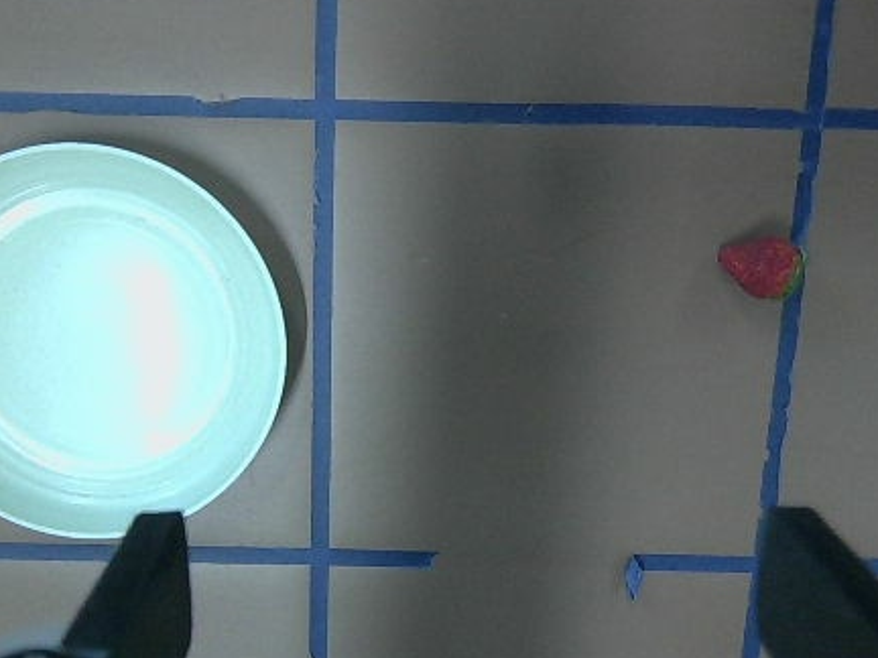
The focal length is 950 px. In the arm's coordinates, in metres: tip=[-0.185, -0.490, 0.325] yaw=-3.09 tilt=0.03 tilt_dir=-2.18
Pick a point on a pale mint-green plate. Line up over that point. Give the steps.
Pale mint-green plate: pixel (86, 340)
Spot straight below the gripper: (427, 268)
Offset right in the picture ≈ -0.174 m
Offset up in the picture ≈ -0.034 m
Picture right, in the arm's axes = (cos(yaw), sin(yaw)) = (cos(-3.09), sin(-3.09)) = (-0.999, -0.052)
Picture up, in the arm's axes = (-sin(yaw), cos(yaw)) = (0.052, -0.999)
Move = offset right · picture right + offset up · picture up = -0.174 · (-0.999, -0.052) + (-0.034) · (0.052, -0.999) = (0.172, 0.043) m
Goal = tip + move = (-0.185, -0.490) + (0.172, 0.043) = (-0.013, -0.447) m
Distance to move = √(0.172² + 0.043²) = 0.177 m
Lined up before the move (within 0.02 m)? 0.177 ≥ 0.02, so no
